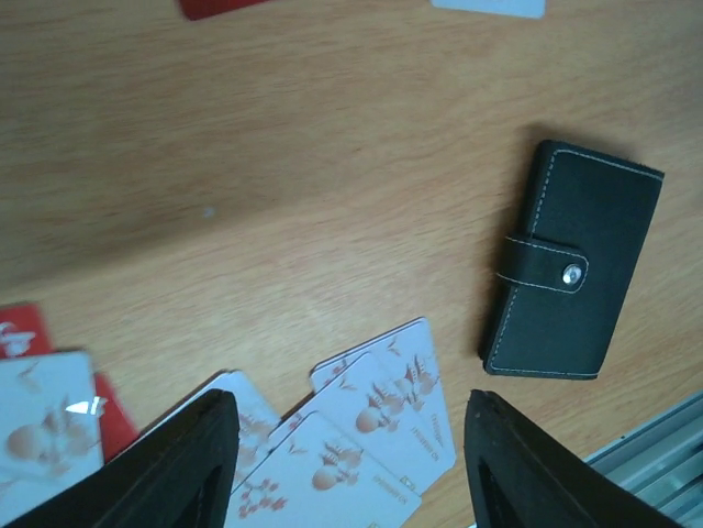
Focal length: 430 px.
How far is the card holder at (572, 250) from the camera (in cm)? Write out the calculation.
Actual size ~ 10.3 cm
Edges: (529, 375), (602, 154)
Apparent size = sqrt((602 - 529)**2 + (375 - 154)**2) = 233 px
Distance from the camera = focal length * actual size / apparent size = 430 * 10.3 / 233 = 19.0 cm
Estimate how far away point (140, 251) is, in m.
0.137
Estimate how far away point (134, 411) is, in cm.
14.8
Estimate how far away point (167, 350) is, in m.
0.148
